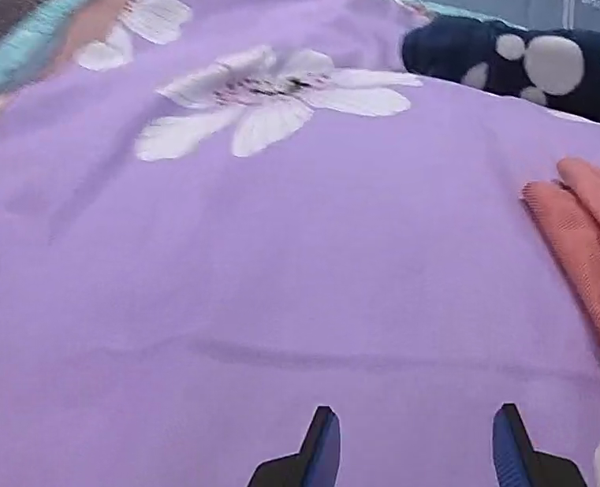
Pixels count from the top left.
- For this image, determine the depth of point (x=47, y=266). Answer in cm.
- 21.6cm from the camera.
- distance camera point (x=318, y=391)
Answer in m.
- Roughly 0.158m.
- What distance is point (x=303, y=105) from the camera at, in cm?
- The depth is 35.8cm.
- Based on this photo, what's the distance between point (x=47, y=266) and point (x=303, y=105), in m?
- Around 0.219m.
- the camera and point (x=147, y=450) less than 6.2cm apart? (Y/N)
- N
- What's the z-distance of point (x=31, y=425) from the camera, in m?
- It's roughly 0.148m from the lens.
